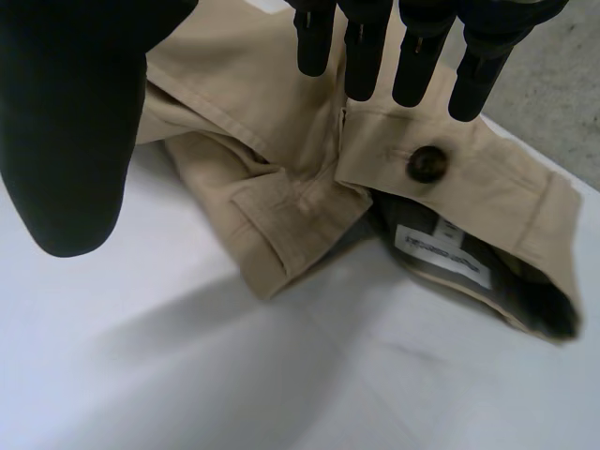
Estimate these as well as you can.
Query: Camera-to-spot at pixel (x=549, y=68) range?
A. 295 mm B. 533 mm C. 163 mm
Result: B
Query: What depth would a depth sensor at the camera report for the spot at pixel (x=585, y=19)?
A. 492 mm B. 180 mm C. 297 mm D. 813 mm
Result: A
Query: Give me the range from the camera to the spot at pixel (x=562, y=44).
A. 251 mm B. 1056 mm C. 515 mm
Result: C
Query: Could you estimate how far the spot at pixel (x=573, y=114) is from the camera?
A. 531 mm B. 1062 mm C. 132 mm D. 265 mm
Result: A
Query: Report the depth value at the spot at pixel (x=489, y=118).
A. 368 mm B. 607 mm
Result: B
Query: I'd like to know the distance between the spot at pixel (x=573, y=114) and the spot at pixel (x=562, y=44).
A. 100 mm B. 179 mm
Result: A
